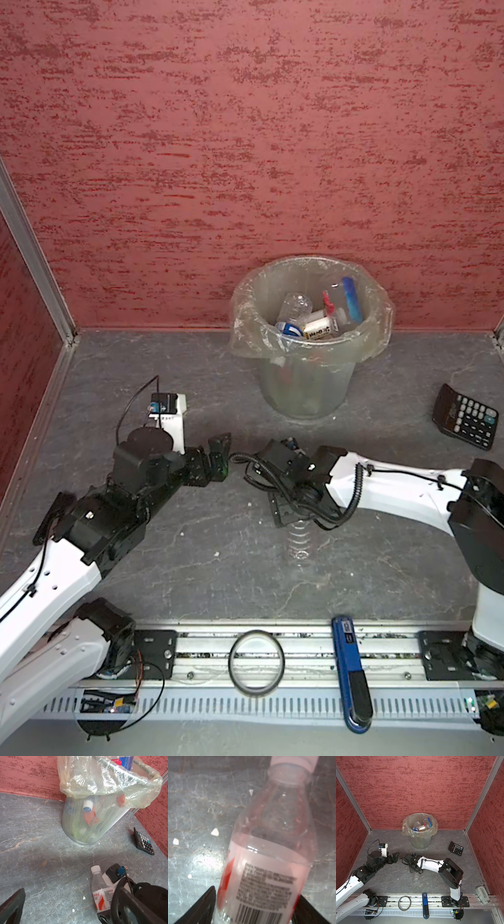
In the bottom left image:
Q1. Which direction, left or right, aligns the end effector with the white cap seen at (96, 868)? Use a full sentence.
A1. In this image, the white cap seen at (96, 868) sits on the gripper's right.

Q2. With 11 inches more along my pointing direction, would I still be short of the white cap seen at (96, 868)? Yes or no?
A2. no

